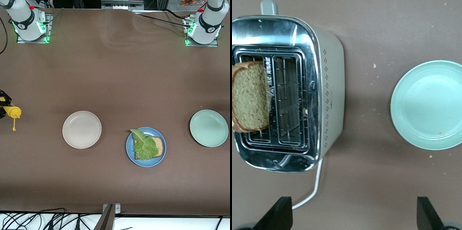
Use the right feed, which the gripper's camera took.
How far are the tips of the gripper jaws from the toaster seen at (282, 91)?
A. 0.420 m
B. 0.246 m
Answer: B.
